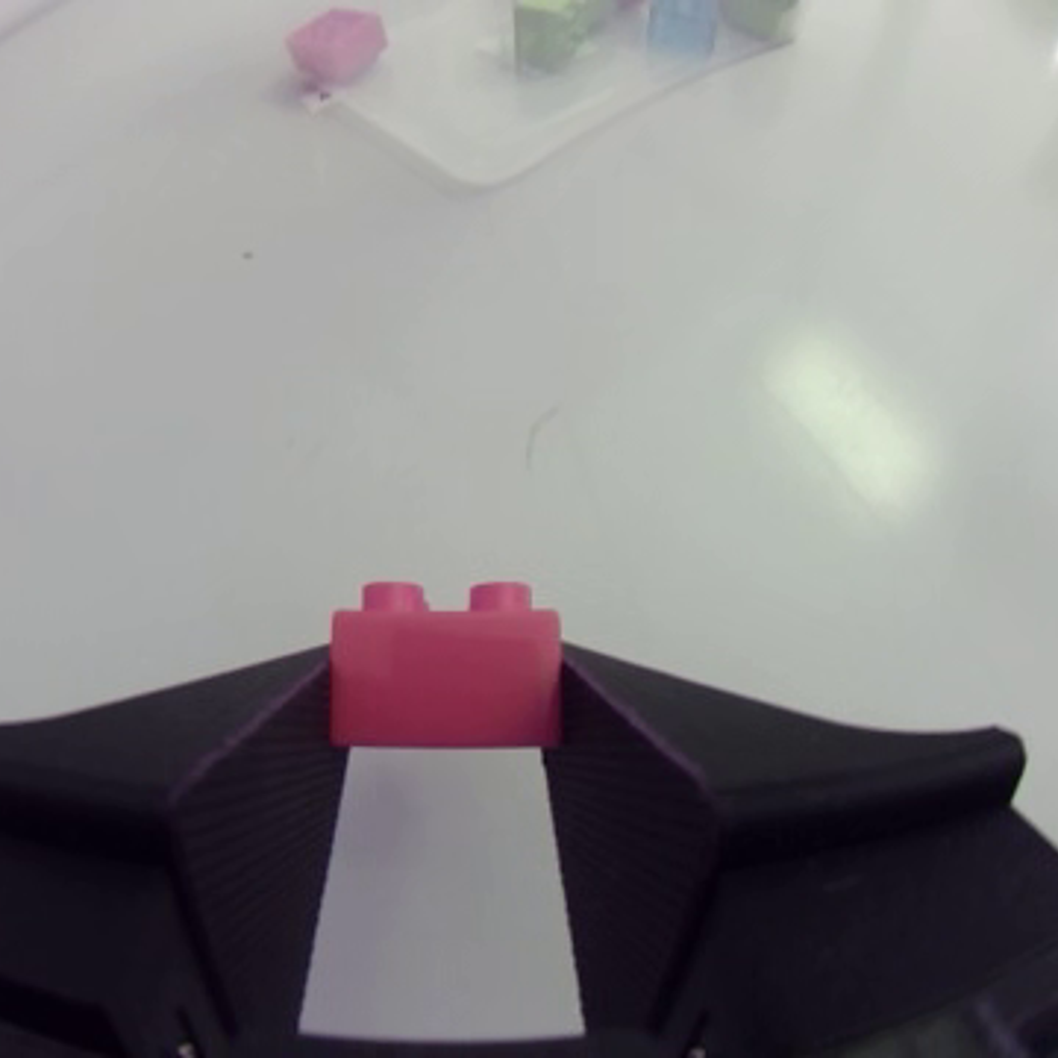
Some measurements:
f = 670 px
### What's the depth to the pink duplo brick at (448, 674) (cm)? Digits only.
8.9

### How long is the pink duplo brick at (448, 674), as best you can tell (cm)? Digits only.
3.1

